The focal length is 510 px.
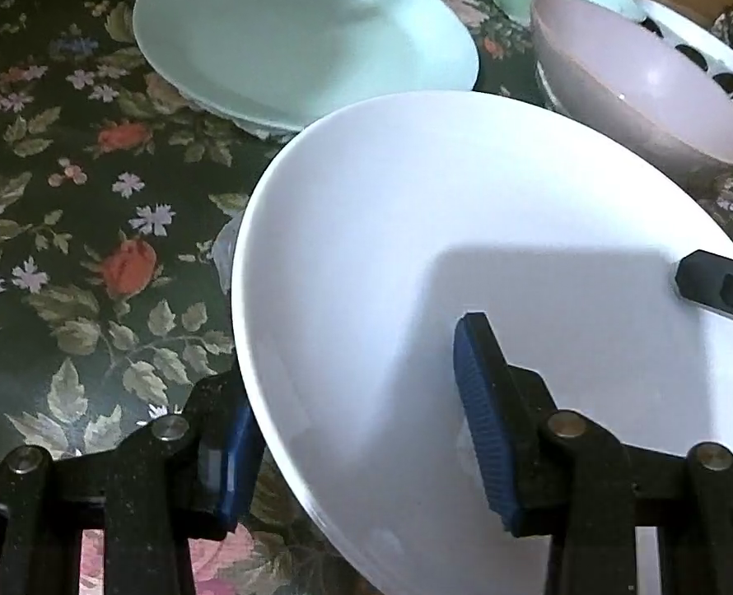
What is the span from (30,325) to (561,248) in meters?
0.170

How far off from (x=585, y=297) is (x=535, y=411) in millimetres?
83

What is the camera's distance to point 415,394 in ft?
0.386

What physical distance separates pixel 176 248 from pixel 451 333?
0.292 feet

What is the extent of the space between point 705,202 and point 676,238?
11.7 centimetres

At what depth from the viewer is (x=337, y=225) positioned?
0.126 metres

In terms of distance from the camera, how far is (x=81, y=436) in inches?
4.63

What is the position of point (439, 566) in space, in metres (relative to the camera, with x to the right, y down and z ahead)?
(0.014, 0.053, 0.088)

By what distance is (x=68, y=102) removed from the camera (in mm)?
171

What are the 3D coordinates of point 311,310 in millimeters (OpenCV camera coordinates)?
(-12, 3, 111)

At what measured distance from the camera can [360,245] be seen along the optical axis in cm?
13.0

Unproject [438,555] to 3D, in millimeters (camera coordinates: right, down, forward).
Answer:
(14, 52, 91)

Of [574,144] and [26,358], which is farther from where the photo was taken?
[574,144]

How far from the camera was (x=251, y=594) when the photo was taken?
0.378 feet

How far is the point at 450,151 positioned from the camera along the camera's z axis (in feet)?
0.514

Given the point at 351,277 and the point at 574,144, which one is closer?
the point at 351,277

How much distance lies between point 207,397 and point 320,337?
0.029m

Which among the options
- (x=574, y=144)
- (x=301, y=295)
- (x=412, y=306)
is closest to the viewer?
(x=301, y=295)

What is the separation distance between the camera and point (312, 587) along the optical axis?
11.9cm

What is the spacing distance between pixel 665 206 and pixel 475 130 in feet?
0.279

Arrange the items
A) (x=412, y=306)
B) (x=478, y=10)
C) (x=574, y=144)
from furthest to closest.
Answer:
1. (x=478, y=10)
2. (x=574, y=144)
3. (x=412, y=306)

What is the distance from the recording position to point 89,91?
177 mm

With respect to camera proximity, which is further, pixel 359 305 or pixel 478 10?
pixel 478 10
